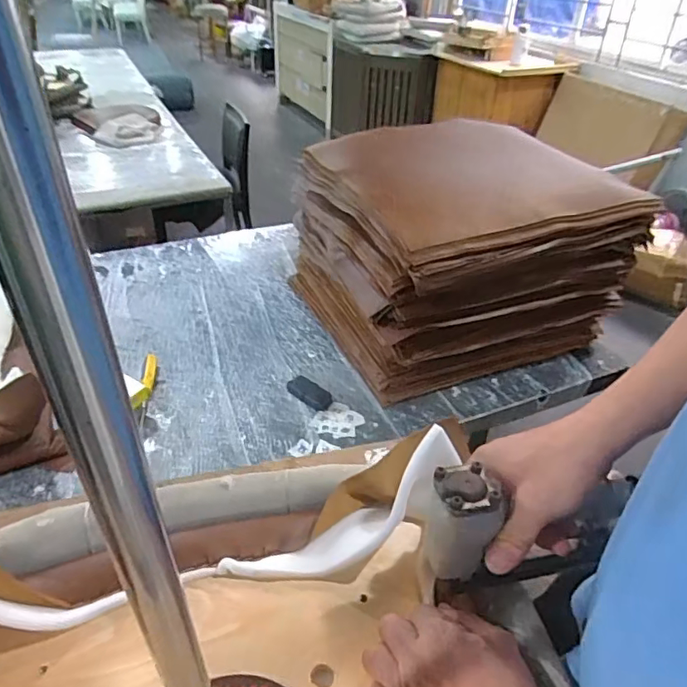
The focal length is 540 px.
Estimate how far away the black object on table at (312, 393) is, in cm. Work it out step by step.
Endpoints: (289, 380), (328, 407)
Real size ≈ 10.8 cm
Size in the image = √((328 − 289)² + (407 − 380)²) = 47 px
Distance = focal length × real size ÷ size in the image = 540 × 10.8 ÷ 47 = 124.1 cm
